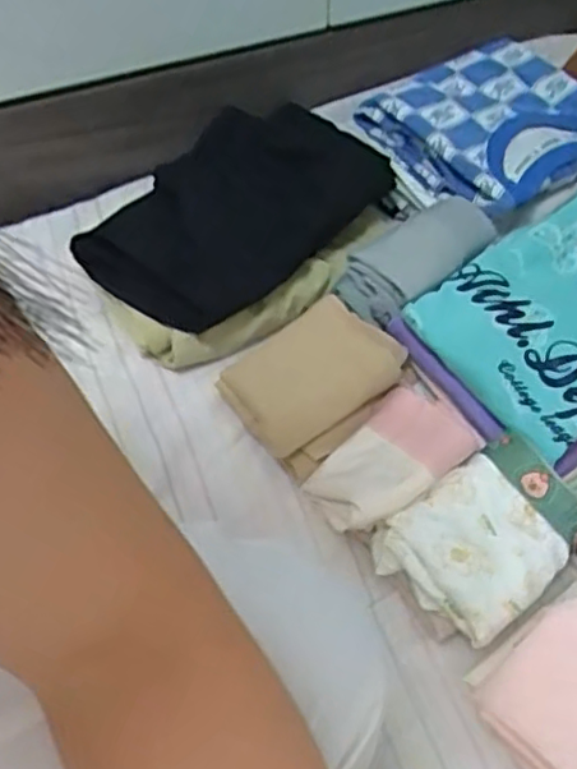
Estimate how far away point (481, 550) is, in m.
0.443
